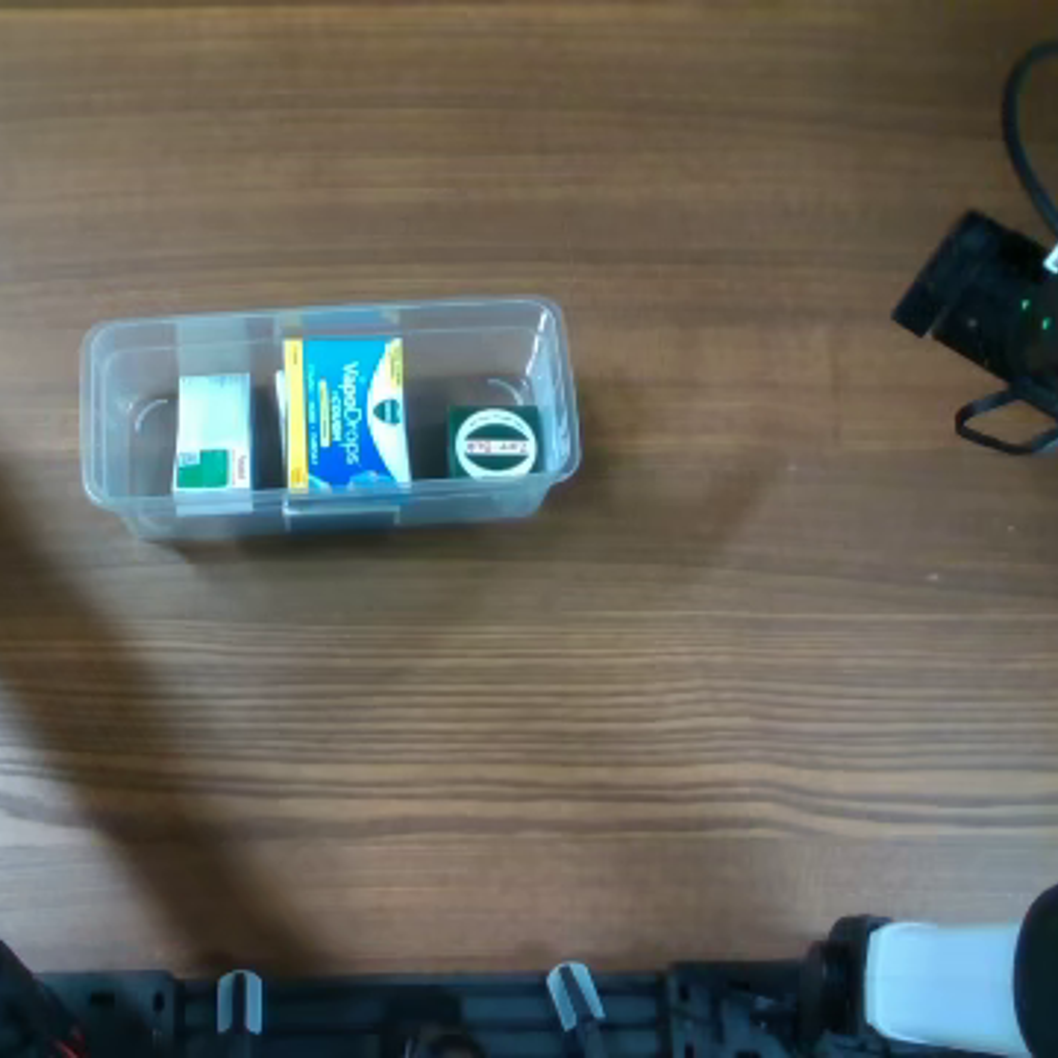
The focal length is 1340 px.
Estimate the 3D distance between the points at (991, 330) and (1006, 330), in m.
0.021
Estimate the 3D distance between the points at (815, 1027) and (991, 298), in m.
0.397
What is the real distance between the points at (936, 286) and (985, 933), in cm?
33.4
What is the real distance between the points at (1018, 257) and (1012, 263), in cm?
0.4
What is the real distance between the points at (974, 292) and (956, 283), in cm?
2.2
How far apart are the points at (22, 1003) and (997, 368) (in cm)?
60.8
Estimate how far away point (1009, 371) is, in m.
0.690
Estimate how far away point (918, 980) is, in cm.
63.4
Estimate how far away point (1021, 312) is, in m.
0.650
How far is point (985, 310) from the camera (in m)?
0.690
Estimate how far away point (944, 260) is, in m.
0.710
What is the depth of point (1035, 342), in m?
0.612
